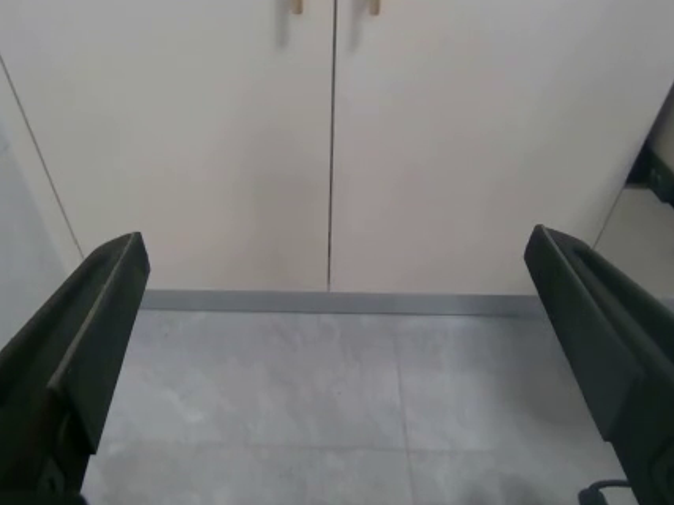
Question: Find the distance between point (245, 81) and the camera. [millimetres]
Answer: 639 mm

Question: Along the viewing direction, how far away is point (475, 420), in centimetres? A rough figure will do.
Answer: 87 cm

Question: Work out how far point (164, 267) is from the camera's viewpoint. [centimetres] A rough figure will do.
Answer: 86 cm

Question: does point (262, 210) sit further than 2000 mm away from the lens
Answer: nope

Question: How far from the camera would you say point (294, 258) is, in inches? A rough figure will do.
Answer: 33 in

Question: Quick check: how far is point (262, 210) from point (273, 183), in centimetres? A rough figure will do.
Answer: 5 cm

